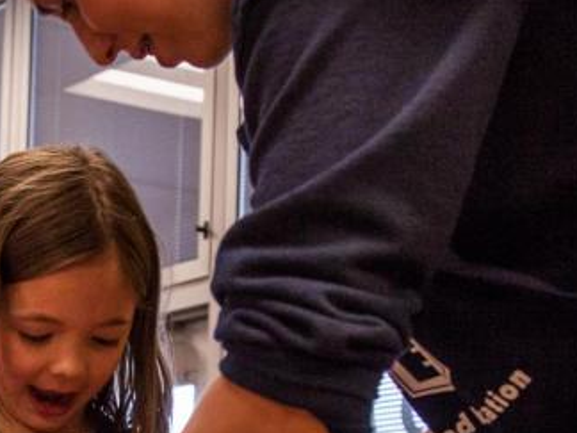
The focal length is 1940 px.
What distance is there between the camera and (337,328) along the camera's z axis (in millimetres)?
868

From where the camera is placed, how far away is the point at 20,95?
4.89 meters

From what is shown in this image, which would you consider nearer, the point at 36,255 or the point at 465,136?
the point at 465,136

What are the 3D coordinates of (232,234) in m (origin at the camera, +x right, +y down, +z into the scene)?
(-0.03, 0.01, 0.93)

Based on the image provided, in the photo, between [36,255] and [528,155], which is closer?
[528,155]

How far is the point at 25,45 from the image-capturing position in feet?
16.1

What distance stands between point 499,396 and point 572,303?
61 millimetres

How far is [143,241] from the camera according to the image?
1.64m

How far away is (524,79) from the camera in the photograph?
3.19 ft

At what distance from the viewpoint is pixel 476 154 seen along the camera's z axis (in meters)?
0.93

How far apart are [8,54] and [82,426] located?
3.38 metres

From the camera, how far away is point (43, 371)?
1.59 metres

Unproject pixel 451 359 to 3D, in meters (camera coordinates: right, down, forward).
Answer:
(0.08, 0.07, 1.00)

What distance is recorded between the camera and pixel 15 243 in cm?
159

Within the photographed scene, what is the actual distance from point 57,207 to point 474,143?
731 mm

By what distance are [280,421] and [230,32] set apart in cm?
27

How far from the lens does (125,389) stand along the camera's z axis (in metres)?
1.70

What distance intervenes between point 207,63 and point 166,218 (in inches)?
123

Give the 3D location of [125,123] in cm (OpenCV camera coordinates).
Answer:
(-37, -21, 446)

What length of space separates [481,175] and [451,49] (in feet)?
0.26
